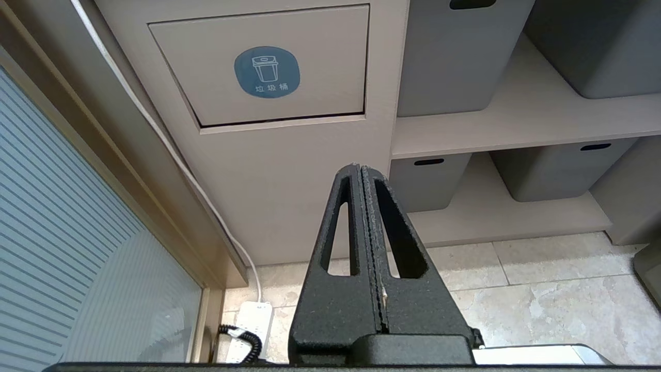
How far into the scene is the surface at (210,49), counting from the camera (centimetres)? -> The image puts the surface at (210,49) at a depth of 47.9 cm.
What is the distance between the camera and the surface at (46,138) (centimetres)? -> By my estimate, the surface at (46,138) is 42.4 cm from the camera.
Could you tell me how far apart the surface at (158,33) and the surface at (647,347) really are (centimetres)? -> The real-world distance between the surface at (158,33) and the surface at (647,347) is approximately 126.4 cm.
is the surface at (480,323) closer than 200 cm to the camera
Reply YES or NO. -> YES.
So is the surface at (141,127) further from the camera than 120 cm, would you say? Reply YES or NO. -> NO.
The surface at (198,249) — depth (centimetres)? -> From the viewpoint of this photo, the surface at (198,249) is 81.2 cm away.
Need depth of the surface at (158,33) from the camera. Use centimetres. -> The distance from the camera to the surface at (158,33) comes out to 44.9 cm.
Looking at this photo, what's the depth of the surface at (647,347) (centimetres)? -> By my estimate, the surface at (647,347) is 84.1 cm from the camera.
